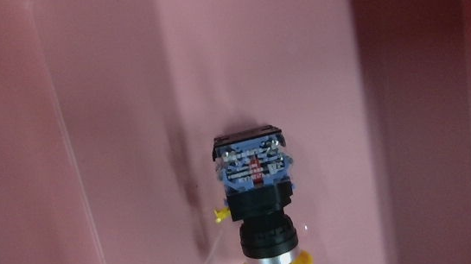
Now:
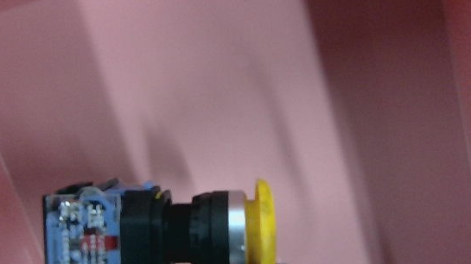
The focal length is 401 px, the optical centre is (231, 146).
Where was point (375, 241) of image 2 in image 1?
[388, 217]
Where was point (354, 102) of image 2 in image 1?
[383, 93]
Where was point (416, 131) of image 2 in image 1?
[431, 123]
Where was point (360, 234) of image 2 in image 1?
[376, 210]
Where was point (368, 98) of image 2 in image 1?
[394, 91]
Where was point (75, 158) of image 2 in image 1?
[131, 123]
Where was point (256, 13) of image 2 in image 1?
[307, 6]
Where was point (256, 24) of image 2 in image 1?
[306, 16]
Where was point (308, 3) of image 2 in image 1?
[352, 3]
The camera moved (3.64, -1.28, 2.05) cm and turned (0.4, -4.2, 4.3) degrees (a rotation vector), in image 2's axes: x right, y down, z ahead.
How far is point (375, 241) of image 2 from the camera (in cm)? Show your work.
In image 1: (388, 217)
Lens distortion: small
Corrected for the turn = (388, 217) rotated by (-0.4, 4.2, -4.3) degrees = (428, 209)
Shift in x = 428 - 375 = 53 px
Pixels from centre = 428 - 231 = 197 px
Depth = (focal length · move right - pixels from centre · move ahead) / shift = (401 · 3.64 - 197 · 2.05) / 53 = (1459.64 - 403.85) / 53 = 1055.79 / 53 = 19.9 cm
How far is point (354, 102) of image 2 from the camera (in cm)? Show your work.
In image 1: (383, 93)
Lens distortion: small
Corrected for the turn = (383, 93) rotated by (-0.4, 4.2, -4.3) degrees = (413, 82)
Shift in x = 413 - 354 = 59 px
Pixels from centre = 413 - 231 = 182 px
Depth = (focal length · move right - pixels from centre · move ahead) / shift = (401 · 3.64 - 182 · 2.05) / 59 = (1459.64 - 373.1) / 59 = 1086.54 / 59 = 18.4 cm
